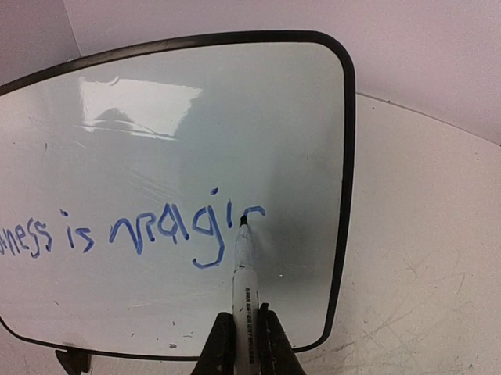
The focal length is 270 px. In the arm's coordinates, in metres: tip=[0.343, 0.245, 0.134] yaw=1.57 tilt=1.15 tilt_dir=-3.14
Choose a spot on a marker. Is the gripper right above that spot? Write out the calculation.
Marker: at (246, 304)
Spot straight below the gripper: (250, 323)
Gap right in the image ≈ -0.002 m
Gap up in the image ≈ 0.005 m
Image right, in the arm's axes = (cos(yaw), sin(yaw)) = (cos(1.57), sin(1.57)) = (0.001, 1.000)
Image up, in the arm's axes = (-sin(yaw), cos(yaw)) = (-1.000, 0.001)
Move = gap right × image right + gap up × image up = -0.002 × (0.001, 1.000) + 0.005 × (-1.000, 0.001) = (-0.005, -0.002) m
Target = tip + move = (0.343, 0.245) + (-0.005, -0.002) = (0.338, 0.243) m
Distance to move = √((-0.005)² + (-0.002)²) = 0.005 m
Lined up (within 0.02 m)? 0.005 < 0.02, so yes
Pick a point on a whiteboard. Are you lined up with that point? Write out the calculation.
Whiteboard: at (136, 159)
Spot straight below the gripper: (250, 323)
Gap right in the image ≈ -0.051 m
Gap up in the image ≈ 0.065 m
Image right, in the arm's axes = (cos(yaw), sin(yaw)) = (cos(1.57), sin(1.57)) = (0.001, 1.000)
Image up, in the arm's axes = (-sin(yaw), cos(yaw)) = (-1.000, 0.001)
Move = gap right × image right + gap up × image up = -0.051 × (0.001, 1.000) + 0.065 × (-1.000, 0.001) = (-0.065, -0.051) m
Target = tip + move = (0.343, 0.245) + (-0.065, -0.051) = (0.278, 0.194) m
Distance to move = √((-0.065)² + (-0.051)²) = 0.083 m
Lined up (within 0.02 m)? 0.083 ≥ 0.02, so no
